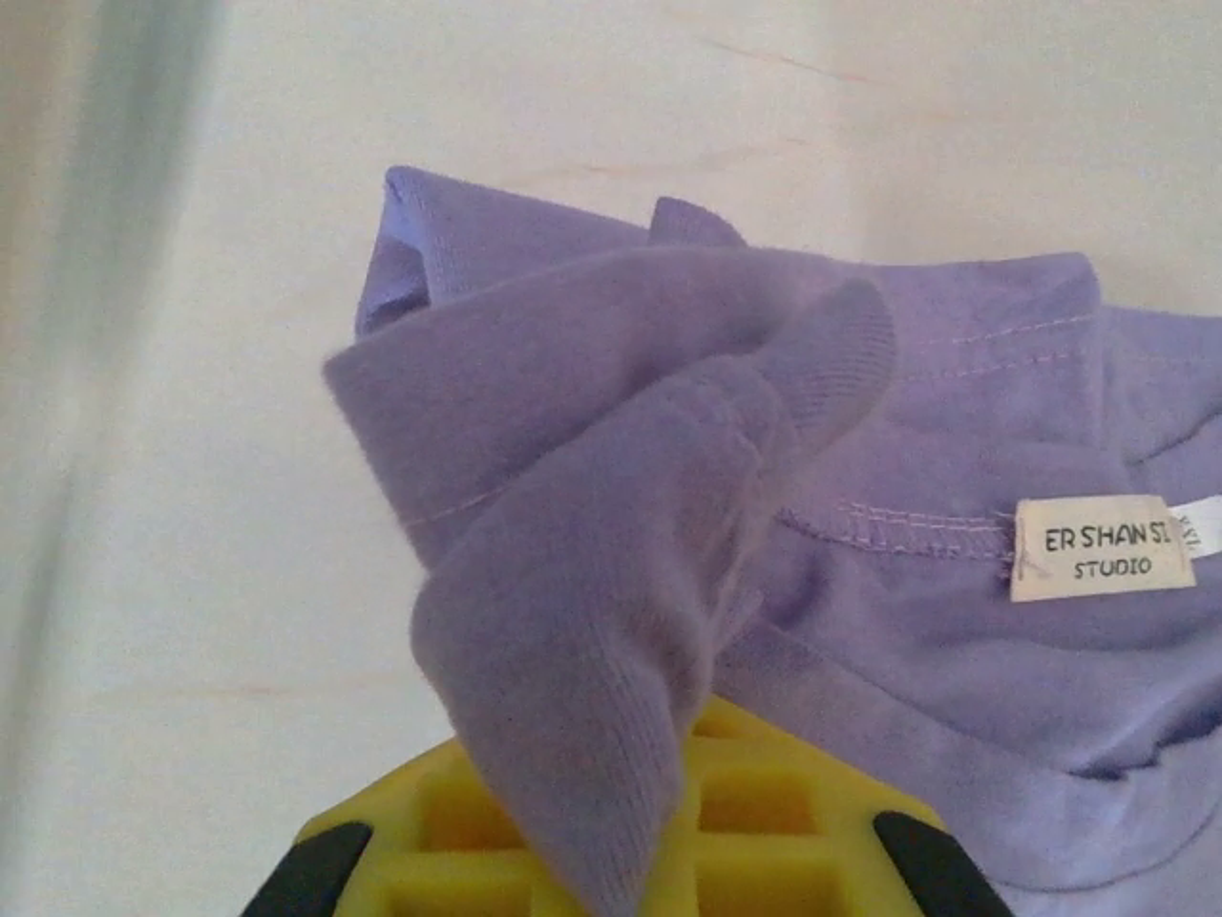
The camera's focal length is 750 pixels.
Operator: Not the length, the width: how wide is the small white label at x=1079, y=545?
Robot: 2.4 centimetres.
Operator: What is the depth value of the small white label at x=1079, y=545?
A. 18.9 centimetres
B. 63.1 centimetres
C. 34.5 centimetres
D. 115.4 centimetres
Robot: A
